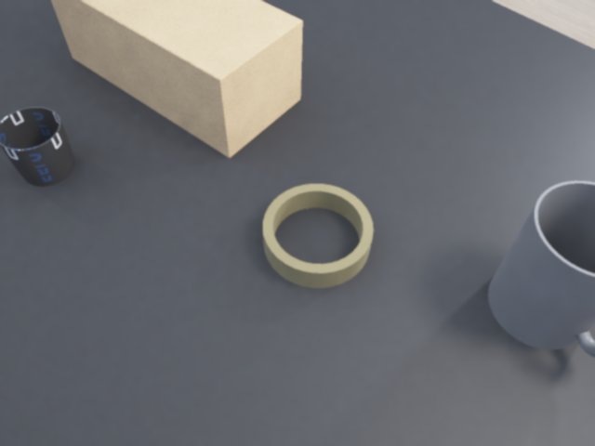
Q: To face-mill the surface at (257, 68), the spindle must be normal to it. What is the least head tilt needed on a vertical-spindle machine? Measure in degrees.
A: 90°.
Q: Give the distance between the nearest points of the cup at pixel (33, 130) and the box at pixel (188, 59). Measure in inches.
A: 3.6 inches.
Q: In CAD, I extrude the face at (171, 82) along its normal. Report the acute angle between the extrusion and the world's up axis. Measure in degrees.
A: 90°.
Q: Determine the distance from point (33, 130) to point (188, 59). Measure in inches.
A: 6.7 inches.
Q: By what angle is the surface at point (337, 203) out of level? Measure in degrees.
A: 90°.
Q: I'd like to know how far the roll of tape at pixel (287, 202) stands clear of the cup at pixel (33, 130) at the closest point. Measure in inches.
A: 7.7 inches.
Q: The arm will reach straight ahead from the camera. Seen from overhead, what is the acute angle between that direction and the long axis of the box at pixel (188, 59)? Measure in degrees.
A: 53°.
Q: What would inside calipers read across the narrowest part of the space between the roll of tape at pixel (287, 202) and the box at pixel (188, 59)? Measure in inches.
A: 3.2 inches.
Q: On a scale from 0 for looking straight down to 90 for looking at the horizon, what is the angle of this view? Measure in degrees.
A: 36°.
